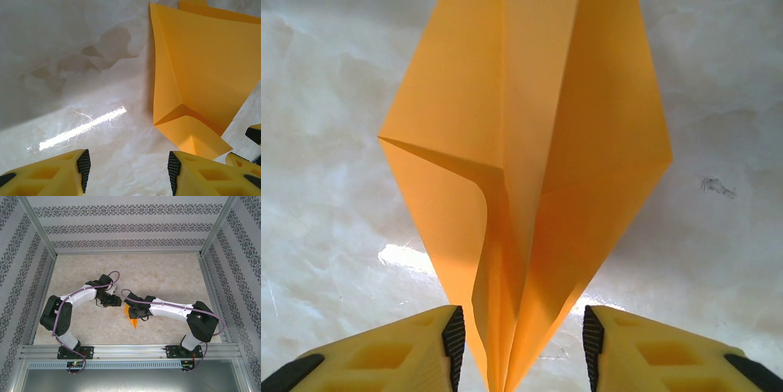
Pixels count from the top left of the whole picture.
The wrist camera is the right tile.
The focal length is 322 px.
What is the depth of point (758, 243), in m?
0.13
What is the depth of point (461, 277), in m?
0.13
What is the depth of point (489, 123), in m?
0.12
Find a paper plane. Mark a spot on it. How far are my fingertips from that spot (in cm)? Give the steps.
Where the fingertips would meet: at (524, 320), depth ~ 9.3 cm
Paper plane: at (530, 163), depth ~ 11.4 cm
Ahead = object depth - fingertip depth = 11.4 - 9.3 = 2.1 cm
Right of the fingertips ~ 0.2 cm
Down from the fingertips ~ -4.8 cm
Total distance = sqrt(ahead**2 + right**2 + down**2) = sqrt(2.1**2 + 0.2**2 + (-4.8)**2) = 5.2 cm
